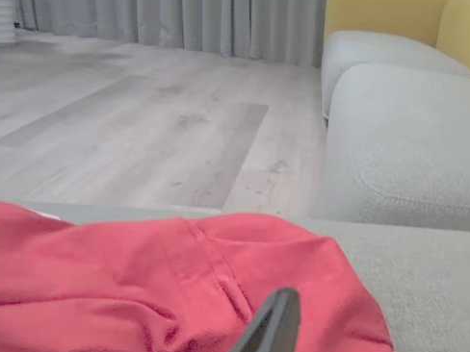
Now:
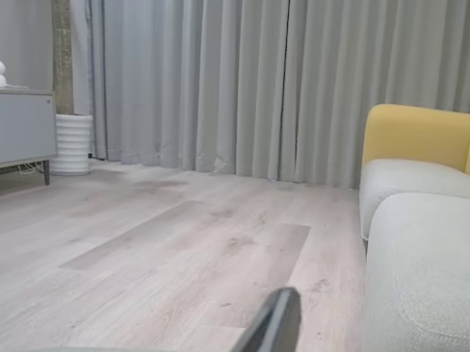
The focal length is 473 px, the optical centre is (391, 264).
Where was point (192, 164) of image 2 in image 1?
[134, 36]
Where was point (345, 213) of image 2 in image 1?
[306, 92]
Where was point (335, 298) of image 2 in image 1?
[295, 178]
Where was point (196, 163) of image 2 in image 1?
[139, 34]
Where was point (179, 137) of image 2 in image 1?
[117, 3]
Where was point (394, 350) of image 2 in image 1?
[348, 216]
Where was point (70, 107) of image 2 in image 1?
out of view
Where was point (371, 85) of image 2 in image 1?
out of view
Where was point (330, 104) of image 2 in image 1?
out of view
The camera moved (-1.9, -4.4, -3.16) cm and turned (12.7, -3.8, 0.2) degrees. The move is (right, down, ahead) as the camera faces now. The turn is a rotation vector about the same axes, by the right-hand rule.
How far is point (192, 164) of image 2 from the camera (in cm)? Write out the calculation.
Match in image 1: (134, 36)
Lens distortion: too large to triangulate
Depth by eye: about 352.9 cm
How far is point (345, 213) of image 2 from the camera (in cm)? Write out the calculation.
Match in image 1: (306, 92)
Lens distortion: small
Without the rotation = (306, 92) rotated by (-12.7, 3.8, -0.2) degrees = (341, 205)
Shift in y = 205 - 213 = -8 px, too small to triangulate
Depth by eye: about 278.9 cm
